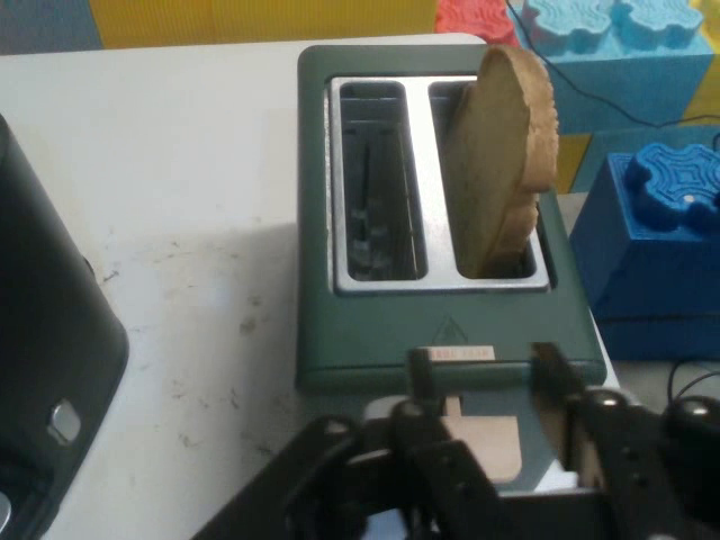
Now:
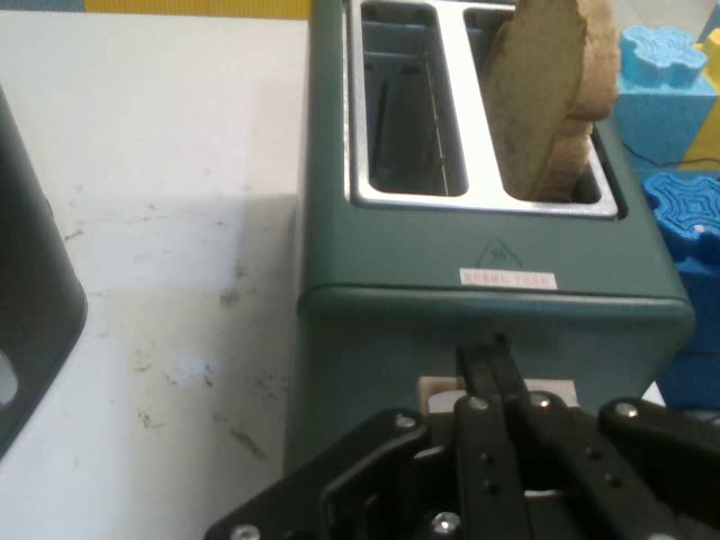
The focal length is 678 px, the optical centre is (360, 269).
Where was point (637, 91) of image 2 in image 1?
[633, 55]
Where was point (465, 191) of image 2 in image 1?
[425, 274]
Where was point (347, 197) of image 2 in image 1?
[330, 287]
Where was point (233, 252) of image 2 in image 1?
[248, 283]
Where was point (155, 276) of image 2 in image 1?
[183, 310]
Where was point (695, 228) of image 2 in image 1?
[685, 199]
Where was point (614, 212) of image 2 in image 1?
[546, 283]
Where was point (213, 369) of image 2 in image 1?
[237, 392]
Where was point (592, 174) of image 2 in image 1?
[531, 249]
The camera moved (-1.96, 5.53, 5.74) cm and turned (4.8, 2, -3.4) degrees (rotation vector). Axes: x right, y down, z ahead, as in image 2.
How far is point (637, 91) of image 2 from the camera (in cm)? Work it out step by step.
In image 1: (633, 55)
Lens distortion: small
Without the rotation = (633, 55) rotated by (-4.8, -2, 3.4) degrees = (610, 134)
Shift in y = 134 - 91 = 43 px
Pixels from centre = 134 - 269 = -135 px
Depth = (focal length * move down - pixels from centre * move ahead) / shift = (678 * 5.53 - (-135) * 5.74) / 43 = (3749.34 - (-774.9)) / 43 = 4524.24 / 43 = 105.2 cm
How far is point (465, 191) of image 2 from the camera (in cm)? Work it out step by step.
In image 1: (425, 274)
Lens distortion: small
Without the rotation = (425, 274) rotated by (-4.8, -2, 3.4) degrees = (399, 334)
Shift in y = 334 - 191 = 143 px
Pixels from centre = 334 - 269 = 65 px
Depth = (focal length * move down - pixels from centre * move ahead) / shift = (678 * 5.53 - 65 * 5.74) / 143 = (3749.34 - 373.1) / 143 = 3376.24 / 143 = 23.6 cm
